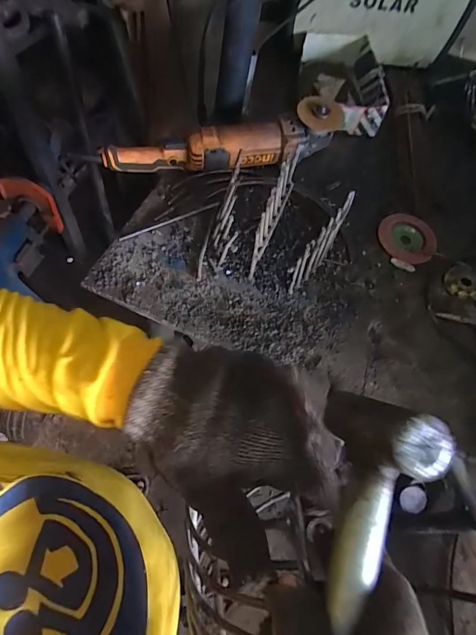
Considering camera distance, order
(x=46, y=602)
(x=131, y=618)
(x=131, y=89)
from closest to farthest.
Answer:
(x=46, y=602), (x=131, y=618), (x=131, y=89)

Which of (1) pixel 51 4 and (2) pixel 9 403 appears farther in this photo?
(1) pixel 51 4

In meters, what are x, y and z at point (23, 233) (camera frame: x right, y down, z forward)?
(-0.671, -0.259, 1.143)

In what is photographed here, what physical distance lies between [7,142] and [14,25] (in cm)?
37.7

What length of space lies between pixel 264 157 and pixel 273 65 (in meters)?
0.28

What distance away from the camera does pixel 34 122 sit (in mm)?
1062

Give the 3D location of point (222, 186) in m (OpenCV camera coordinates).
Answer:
(-0.028, -0.209, 0.612)

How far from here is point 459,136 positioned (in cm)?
74.5

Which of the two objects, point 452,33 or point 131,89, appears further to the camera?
point 131,89

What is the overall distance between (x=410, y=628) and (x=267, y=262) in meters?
0.44

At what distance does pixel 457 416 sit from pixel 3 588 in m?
0.48

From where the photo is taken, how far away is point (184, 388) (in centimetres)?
23.6

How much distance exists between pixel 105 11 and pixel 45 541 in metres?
1.15

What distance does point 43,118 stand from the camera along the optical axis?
3.428 ft

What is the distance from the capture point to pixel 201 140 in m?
0.57

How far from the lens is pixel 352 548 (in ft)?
0.65

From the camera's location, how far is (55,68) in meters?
0.93

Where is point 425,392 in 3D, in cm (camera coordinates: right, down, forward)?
(23.5, 9.6, 49.2)

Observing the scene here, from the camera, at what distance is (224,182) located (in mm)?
621

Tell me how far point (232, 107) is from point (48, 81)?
59.4cm

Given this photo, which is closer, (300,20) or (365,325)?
(365,325)

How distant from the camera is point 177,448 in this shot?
0.22 meters

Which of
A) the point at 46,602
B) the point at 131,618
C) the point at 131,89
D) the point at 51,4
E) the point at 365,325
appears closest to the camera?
the point at 46,602
